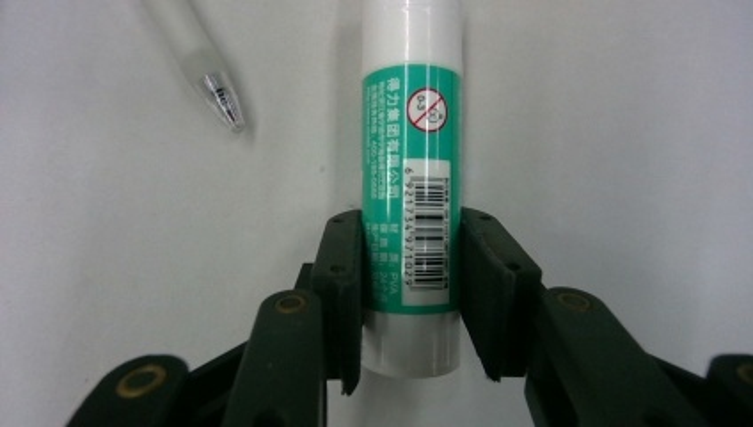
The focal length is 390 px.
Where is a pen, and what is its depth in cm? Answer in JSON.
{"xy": [173, 16], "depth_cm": 11.8}
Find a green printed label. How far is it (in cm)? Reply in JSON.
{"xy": [411, 93], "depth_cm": 7.9}
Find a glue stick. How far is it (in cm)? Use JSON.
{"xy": [411, 27], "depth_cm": 7.9}
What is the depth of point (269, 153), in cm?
11.5
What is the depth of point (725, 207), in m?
0.109
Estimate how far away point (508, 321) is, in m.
0.068
